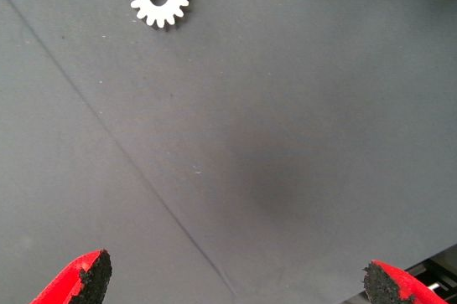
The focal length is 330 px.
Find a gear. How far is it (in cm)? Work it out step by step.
Pixel: (163, 13)
Edge pixels: (132, 6), (185, 6)
Apparent size = 185 - 132 = 53 px
Real size ≈ 3.8 cm
Depth = focal length * real size / apparent size = 330 * 3.8 / 53 = 23.7 cm
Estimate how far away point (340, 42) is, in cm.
25.1
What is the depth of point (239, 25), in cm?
25.0
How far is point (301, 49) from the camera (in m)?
0.254
